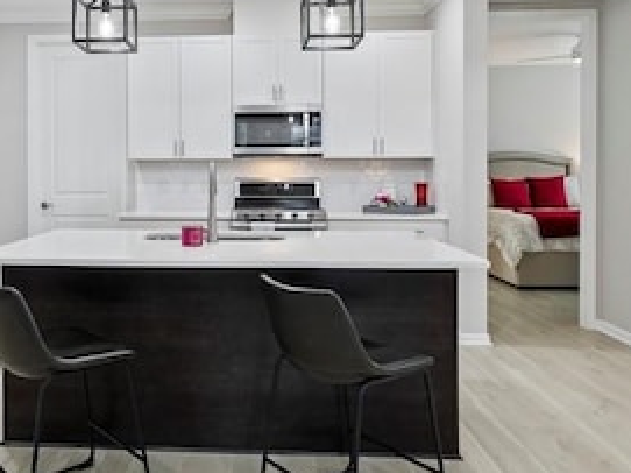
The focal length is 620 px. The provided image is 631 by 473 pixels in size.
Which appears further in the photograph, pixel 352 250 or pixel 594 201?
pixel 594 201

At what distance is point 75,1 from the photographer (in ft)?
8.43

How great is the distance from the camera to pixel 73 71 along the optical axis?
5.15m

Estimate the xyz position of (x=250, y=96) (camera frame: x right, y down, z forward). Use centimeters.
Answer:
(-57, -117, 504)

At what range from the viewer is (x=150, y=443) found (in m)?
2.73

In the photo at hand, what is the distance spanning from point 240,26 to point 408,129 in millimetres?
1608

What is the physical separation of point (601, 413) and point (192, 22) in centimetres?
418

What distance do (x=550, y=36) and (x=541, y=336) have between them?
3.42 m

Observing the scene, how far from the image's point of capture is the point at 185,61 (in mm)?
4984

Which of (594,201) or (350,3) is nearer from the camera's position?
(350,3)

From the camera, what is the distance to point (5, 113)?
513cm

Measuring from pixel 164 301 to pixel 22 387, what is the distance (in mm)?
747

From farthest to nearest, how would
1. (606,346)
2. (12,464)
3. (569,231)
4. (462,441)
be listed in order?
(569,231), (606,346), (462,441), (12,464)

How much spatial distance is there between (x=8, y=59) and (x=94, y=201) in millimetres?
1505

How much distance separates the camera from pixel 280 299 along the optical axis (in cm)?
207

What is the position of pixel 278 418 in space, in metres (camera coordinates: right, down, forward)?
(-0.19, 0.76, 2.76)

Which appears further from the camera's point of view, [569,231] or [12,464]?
[569,231]

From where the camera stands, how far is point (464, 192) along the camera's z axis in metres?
4.58

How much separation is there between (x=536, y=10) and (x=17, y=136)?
14.2 feet

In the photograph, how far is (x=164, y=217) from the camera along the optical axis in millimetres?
4796

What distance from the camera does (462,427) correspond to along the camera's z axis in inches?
126

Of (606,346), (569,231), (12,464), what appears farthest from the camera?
(569,231)

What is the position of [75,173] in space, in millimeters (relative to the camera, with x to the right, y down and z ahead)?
(-2141, -563, 5234)
